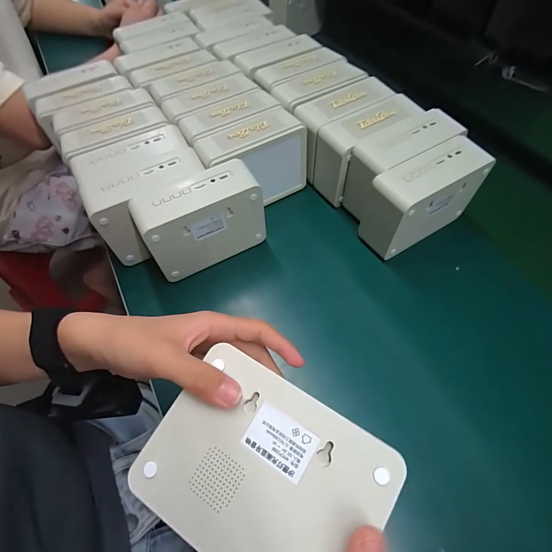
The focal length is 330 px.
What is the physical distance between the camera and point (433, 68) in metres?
0.741

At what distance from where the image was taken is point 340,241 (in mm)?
450

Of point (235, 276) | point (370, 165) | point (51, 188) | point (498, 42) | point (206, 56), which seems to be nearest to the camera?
point (370, 165)

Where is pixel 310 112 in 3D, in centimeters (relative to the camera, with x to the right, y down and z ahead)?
(4.5, -21.4, 43.3)

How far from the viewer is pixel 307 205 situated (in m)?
0.483

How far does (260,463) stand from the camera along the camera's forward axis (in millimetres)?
195

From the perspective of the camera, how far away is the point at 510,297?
393 mm

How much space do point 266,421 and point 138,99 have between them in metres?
0.463

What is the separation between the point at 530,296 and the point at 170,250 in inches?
16.57

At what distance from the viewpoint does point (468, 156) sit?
0.369m

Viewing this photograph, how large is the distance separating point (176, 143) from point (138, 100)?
11.8 centimetres

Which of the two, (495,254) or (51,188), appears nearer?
(495,254)

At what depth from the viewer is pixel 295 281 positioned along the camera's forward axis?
427 millimetres

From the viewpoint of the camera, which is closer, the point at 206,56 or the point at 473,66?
the point at 206,56

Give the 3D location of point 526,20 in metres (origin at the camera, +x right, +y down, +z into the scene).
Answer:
(0.463, -0.472, 0.611)

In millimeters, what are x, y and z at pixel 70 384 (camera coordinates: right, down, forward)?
(-161, 85, 259)

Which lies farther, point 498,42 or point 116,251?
point 498,42

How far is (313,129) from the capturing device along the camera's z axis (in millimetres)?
422

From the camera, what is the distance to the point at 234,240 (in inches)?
16.41

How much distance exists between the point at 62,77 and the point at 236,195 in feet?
1.244

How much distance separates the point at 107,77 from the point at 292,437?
563 mm

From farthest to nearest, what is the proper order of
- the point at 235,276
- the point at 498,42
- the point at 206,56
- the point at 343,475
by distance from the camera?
1. the point at 498,42
2. the point at 206,56
3. the point at 235,276
4. the point at 343,475

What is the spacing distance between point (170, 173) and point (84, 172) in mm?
100
